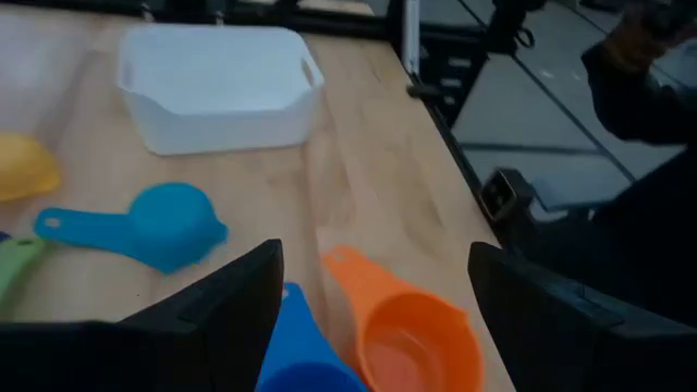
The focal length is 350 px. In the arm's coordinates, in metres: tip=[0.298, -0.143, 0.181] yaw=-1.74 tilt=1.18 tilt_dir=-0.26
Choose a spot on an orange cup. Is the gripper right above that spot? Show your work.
Orange cup: pixel (417, 348)
Spot straight below the gripper: below the picture
Gap right in the picture ≈ 0.076 m
Gap up in the picture ≈ 0.053 m
Picture right, in the arm's axes = (cos(yaw), sin(yaw)) = (cos(-1.74), sin(-1.74)) = (-0.168, -0.986)
Picture up, in the arm's axes = (-sin(yaw), cos(yaw)) = (0.986, -0.168)
Move = gap right * picture right + gap up * picture up = 0.076 * (-0.168, -0.986) + 0.053 * (0.986, -0.168) = (0.039, -0.084) m
Goal = tip + move = (0.298, -0.143) + (0.039, -0.084) = (0.337, -0.227) m
Length of the move = sqrt(0.039^2 + (-0.084)^2) = 0.093 m
Lined up (within 0.02 m)? 0.093 >= 0.02, so no
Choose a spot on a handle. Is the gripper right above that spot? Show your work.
Handle: pixel (69, 227)
Spot straight below the gripper: below the picture
Gap right in the picture ≈ -0.208 m
Gap up in the picture ≈ 0.123 m
Picture right, in the arm's axes = (cos(yaw), sin(yaw)) = (cos(-1.74), sin(-1.74)) = (-0.168, -0.986)
Picture up, in the arm's axes = (-sin(yaw), cos(yaw)) = (0.986, -0.168)
Move = gap right * picture right + gap up * picture up = -0.208 * (-0.168, -0.986) + 0.123 * (0.986, -0.168) = (0.156, 0.184) m
Goal = tip + move = (0.298, -0.143) + (0.156, 0.184) = (0.454, 0.041) m
Length of the move = sqrt(0.156^2 + 0.184^2) = 0.241 m
Lined up (within 0.02 m)? 0.241 >= 0.02, so no
